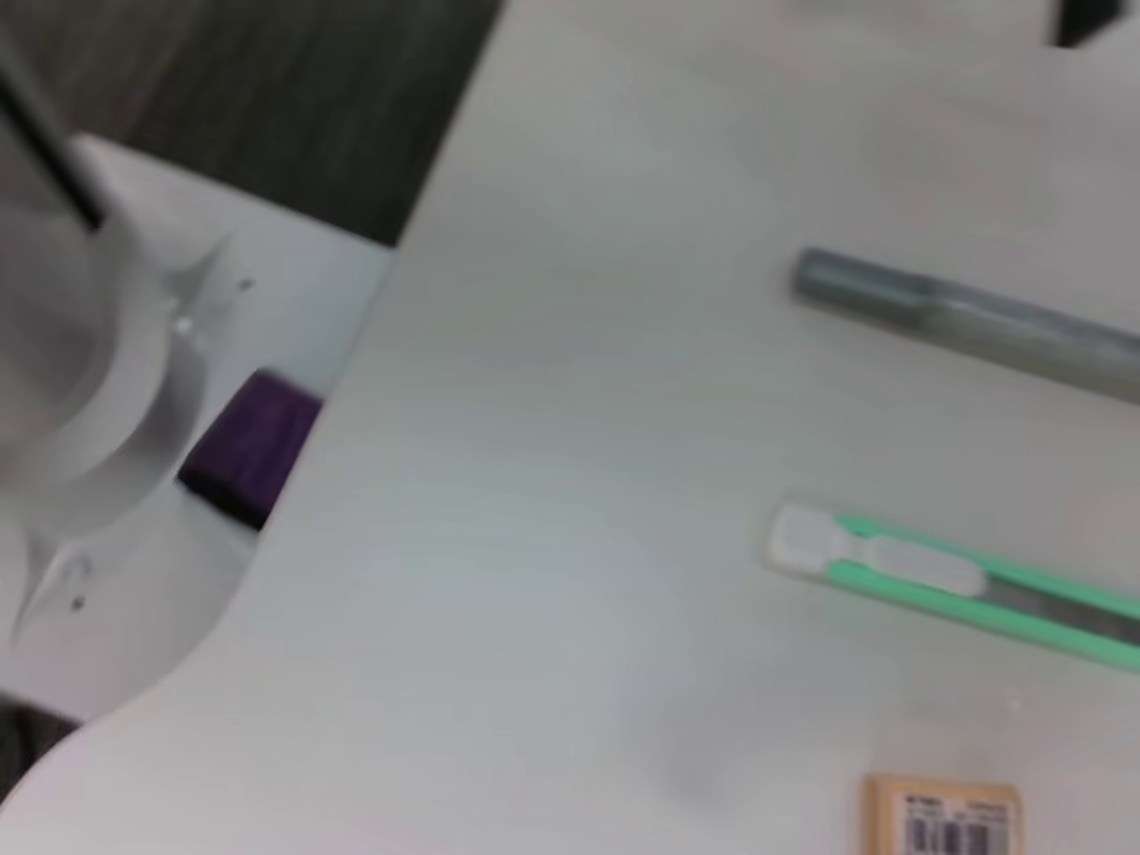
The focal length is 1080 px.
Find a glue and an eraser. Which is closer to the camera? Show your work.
Glue: pixel (971, 325), depth ≈ 27.0 cm
Eraser: pixel (944, 820), depth ≈ 23.8 cm
Depths: 23.8 < 27.0
Closer to the camera: eraser
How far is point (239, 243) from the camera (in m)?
0.794
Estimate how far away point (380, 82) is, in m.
1.110
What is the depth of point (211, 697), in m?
0.236
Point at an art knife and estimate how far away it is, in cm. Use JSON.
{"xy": [962, 574], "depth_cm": 25.6}
